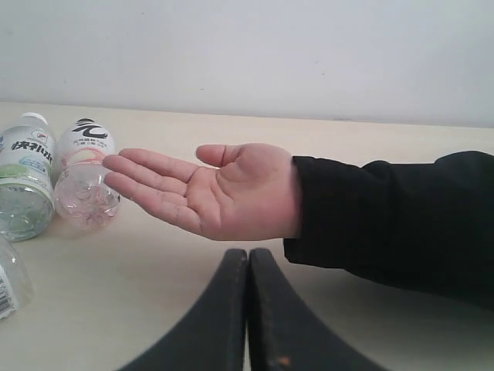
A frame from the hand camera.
end effector tip to the pink bottle at <87, 186> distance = 31.4 cm
the green-label bottle at <25, 186> left-right relation to gripper = left
TCP approach distance the green-label bottle at <25, 186> = 24.4 cm
